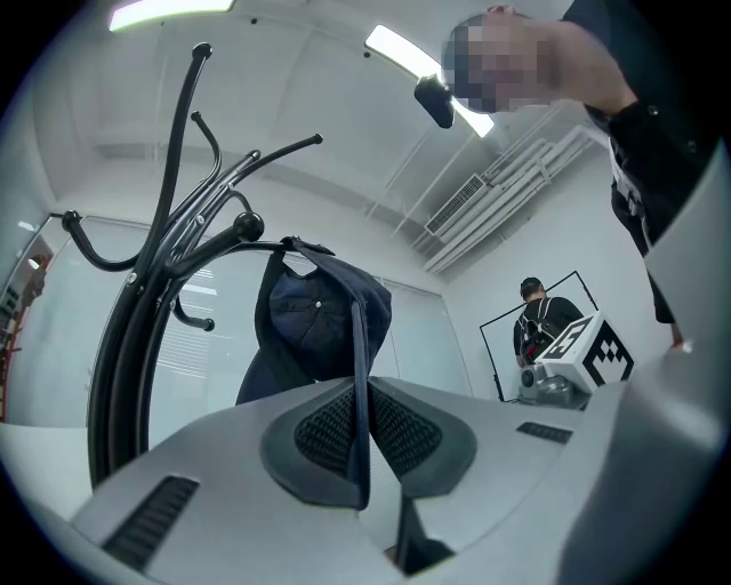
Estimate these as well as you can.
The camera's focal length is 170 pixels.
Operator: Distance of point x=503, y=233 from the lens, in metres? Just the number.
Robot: 1.92
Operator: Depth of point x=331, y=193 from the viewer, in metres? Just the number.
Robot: 2.14
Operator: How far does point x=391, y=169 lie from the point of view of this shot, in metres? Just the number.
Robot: 1.81
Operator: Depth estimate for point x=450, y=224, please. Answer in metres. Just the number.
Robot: 1.94
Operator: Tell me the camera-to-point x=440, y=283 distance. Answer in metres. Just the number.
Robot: 2.49
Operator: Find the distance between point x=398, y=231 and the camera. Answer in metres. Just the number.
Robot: 2.62
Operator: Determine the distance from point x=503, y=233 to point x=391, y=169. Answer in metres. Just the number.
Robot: 1.71
